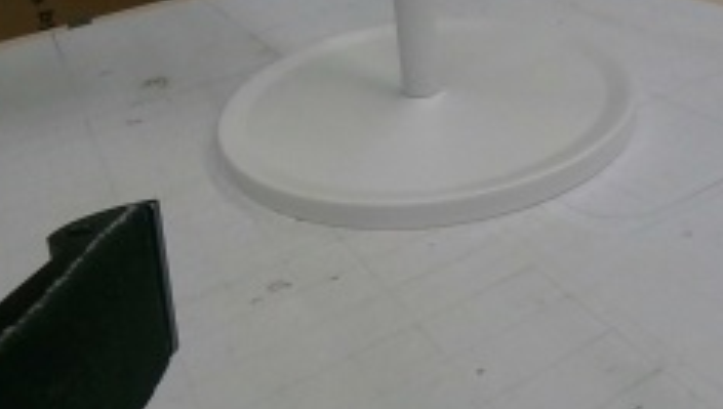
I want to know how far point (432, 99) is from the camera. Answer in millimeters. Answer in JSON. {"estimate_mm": 330}
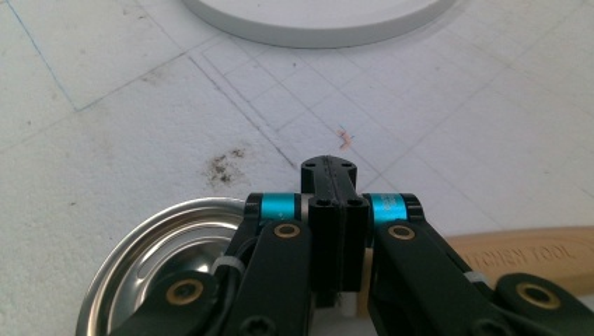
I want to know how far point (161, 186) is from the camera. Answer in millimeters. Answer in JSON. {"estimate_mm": 130}
